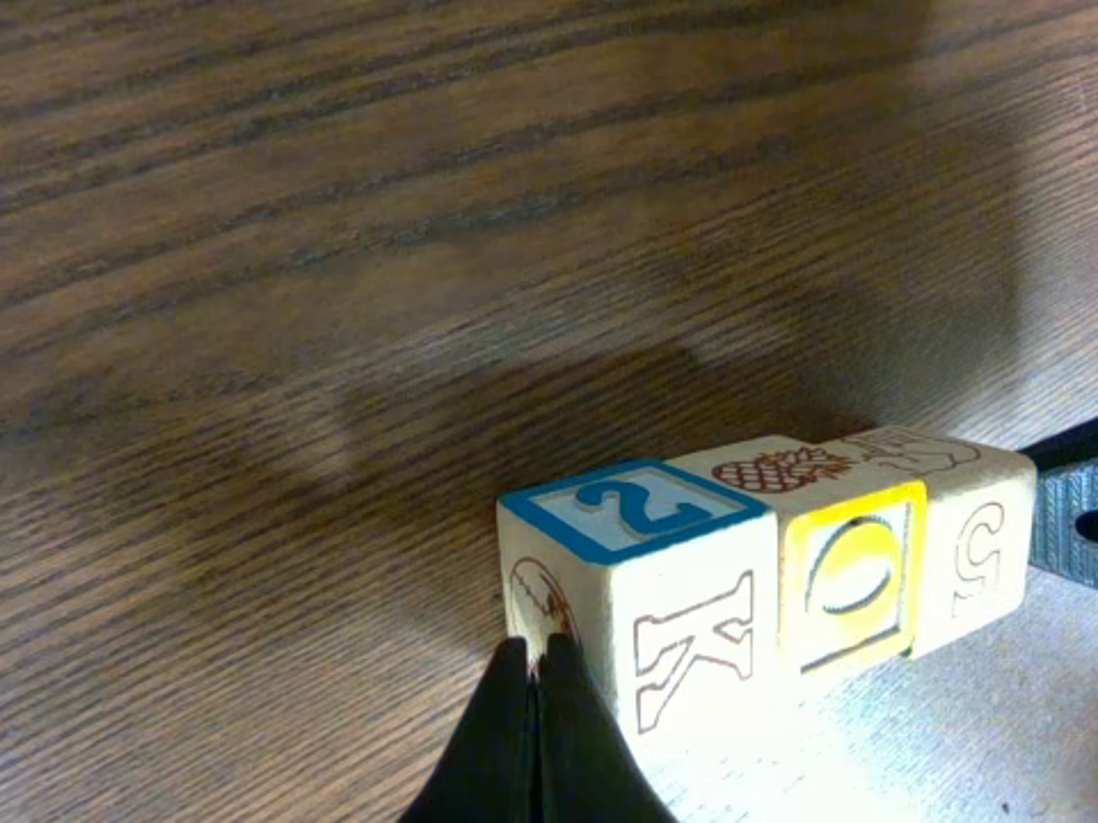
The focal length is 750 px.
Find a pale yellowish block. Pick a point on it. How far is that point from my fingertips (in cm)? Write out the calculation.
Where the fingertips would meet: at (535, 677), depth ≈ 9.5 cm
Pale yellowish block: at (977, 476), depth ≈ 12.1 cm
Forward = object depth - fingertip depth = 12.1 - 9.5 = 2.6 cm
Right of the fingertips ≈ 7.2 cm
Down from the fingertips ≈ -2.4 cm
Straight-line distance = sqrt(forward^2 + right^2 + down^2) = sqrt(2.6^2 + 7.2^2 + (-2.4)^2) = 8.0 cm
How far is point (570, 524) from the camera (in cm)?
10.1
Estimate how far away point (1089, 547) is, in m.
0.135
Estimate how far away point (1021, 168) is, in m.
0.160
